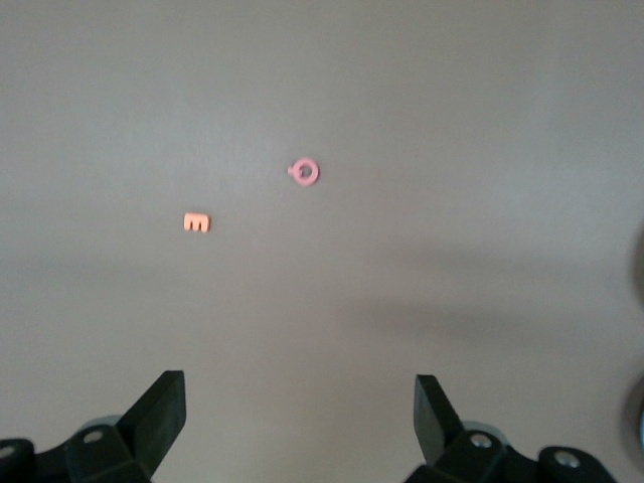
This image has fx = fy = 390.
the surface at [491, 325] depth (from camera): 525 mm
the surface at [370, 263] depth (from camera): 521 mm
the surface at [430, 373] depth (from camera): 535 mm
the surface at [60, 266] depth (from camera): 537 mm
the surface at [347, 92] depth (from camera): 497 mm
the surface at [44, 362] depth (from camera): 554 mm
